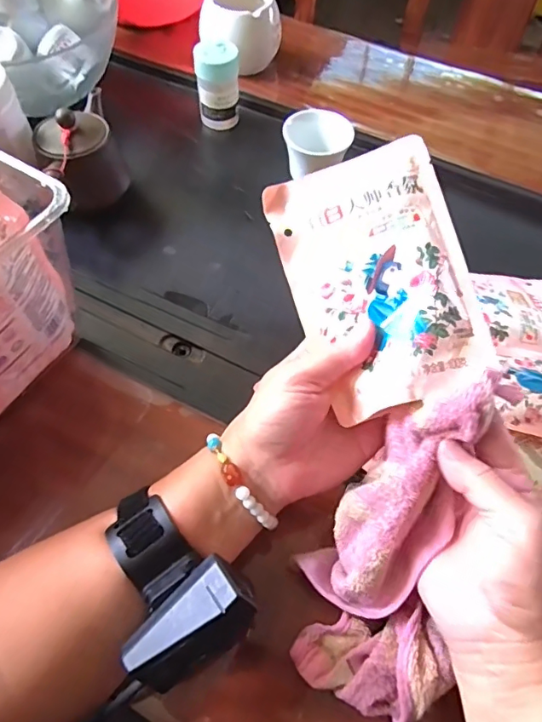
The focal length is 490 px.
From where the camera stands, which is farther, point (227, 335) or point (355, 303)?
point (227, 335)

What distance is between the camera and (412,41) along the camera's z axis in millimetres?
1320

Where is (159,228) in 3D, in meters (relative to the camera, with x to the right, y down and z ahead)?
(-0.116, -0.139, 0.518)

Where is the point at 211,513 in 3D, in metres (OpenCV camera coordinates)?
(-0.034, 0.089, 0.286)

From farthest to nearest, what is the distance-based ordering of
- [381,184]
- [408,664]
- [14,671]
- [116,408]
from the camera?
1. [116,408]
2. [381,184]
3. [408,664]
4. [14,671]

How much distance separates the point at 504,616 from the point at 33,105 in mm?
623

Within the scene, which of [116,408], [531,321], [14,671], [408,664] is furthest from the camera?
[116,408]

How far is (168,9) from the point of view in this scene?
674mm

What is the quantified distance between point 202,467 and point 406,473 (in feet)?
0.388

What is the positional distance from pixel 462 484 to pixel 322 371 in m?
0.096

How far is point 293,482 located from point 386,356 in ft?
0.305

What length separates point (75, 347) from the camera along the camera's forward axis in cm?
42.1

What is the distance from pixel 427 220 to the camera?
11.79 inches

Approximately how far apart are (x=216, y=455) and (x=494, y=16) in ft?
4.673

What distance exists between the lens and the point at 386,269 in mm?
297

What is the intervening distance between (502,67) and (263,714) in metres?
1.497

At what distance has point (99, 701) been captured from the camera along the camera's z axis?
0.275 meters

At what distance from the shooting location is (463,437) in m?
0.265

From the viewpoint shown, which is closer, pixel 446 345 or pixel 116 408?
pixel 446 345

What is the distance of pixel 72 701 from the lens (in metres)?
0.265

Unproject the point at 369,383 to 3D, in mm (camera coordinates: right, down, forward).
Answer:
(58, 13, 291)

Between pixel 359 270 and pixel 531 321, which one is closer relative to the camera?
pixel 359 270

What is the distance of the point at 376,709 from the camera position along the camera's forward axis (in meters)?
0.284
